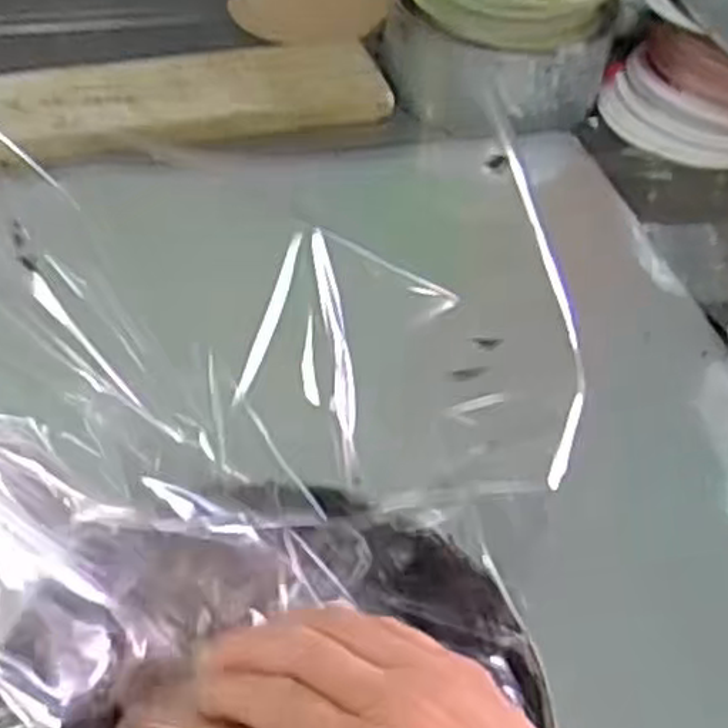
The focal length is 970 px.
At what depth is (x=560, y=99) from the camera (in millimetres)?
757

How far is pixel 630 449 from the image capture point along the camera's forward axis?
649 millimetres

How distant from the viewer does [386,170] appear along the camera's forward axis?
67.9 cm

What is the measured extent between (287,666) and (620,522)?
414 millimetres

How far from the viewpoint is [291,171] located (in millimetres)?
683

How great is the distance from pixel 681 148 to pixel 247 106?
0.347m

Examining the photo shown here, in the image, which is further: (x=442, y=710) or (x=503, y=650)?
(x=503, y=650)

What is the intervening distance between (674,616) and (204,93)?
0.512 metres

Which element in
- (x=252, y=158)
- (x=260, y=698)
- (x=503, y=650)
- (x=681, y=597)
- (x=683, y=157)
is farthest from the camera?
(x=683, y=157)

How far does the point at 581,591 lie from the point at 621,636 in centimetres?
4.1

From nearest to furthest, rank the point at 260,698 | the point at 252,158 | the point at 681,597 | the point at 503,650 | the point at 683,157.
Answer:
the point at 260,698 < the point at 503,650 < the point at 681,597 < the point at 252,158 < the point at 683,157

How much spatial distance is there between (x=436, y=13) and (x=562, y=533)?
1.313 ft

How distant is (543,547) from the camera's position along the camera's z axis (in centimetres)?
71.6

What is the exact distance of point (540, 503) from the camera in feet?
2.346

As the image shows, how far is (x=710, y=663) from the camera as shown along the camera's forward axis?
60.9 centimetres

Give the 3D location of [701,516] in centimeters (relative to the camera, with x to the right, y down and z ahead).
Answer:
(20.9, 9.4, 61.0)

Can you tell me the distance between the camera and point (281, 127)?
74.5cm

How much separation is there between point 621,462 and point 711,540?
0.259 feet

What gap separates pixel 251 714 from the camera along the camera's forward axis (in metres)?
0.293

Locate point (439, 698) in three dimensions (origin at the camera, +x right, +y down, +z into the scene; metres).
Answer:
(0.023, 0.103, 0.300)

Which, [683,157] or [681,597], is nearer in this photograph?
[681,597]

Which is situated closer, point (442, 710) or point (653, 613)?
point (442, 710)

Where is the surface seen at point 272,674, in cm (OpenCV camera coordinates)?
(-2.8, 9.6, 30.0)
